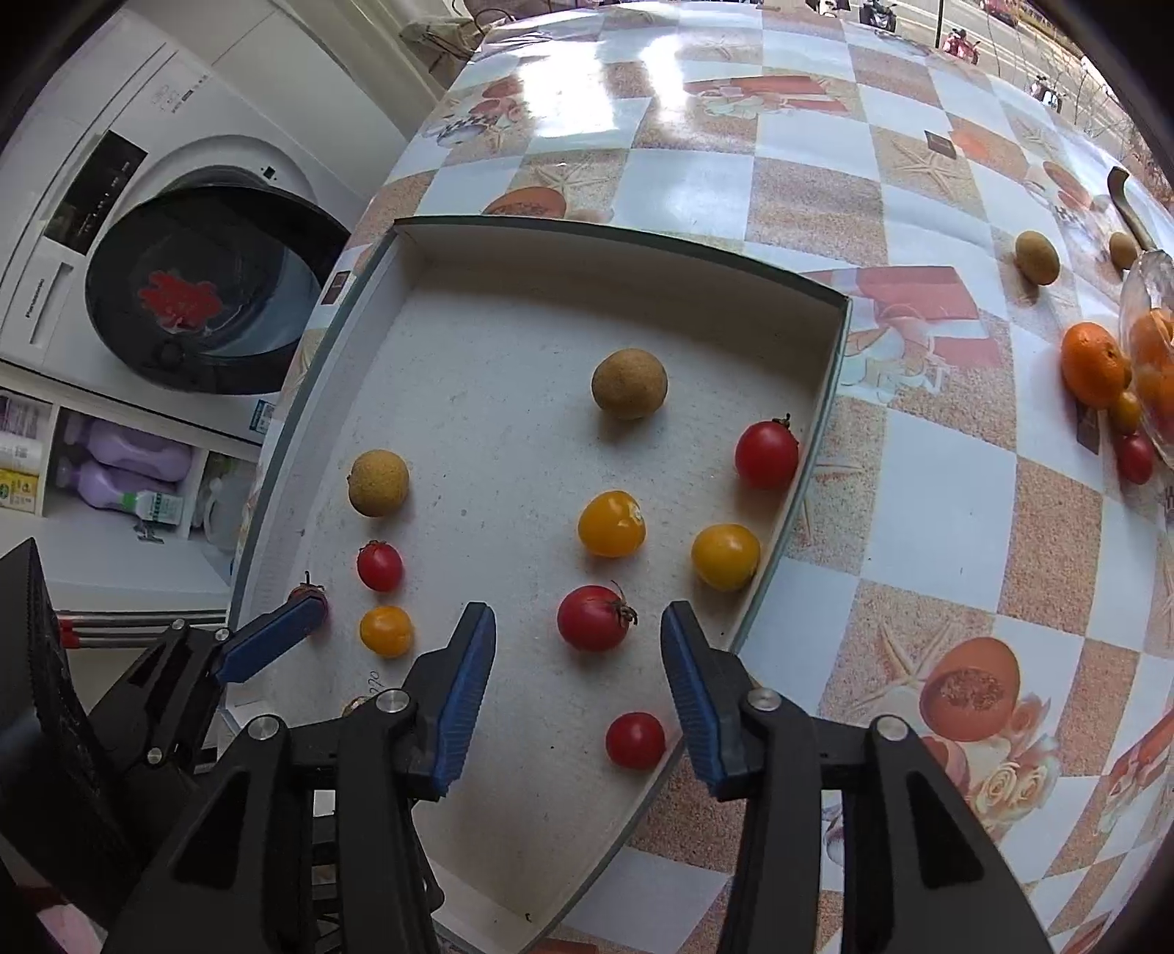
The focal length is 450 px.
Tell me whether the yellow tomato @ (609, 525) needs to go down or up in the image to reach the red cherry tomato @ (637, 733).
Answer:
Down.
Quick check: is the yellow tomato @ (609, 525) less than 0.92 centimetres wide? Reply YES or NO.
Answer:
NO.
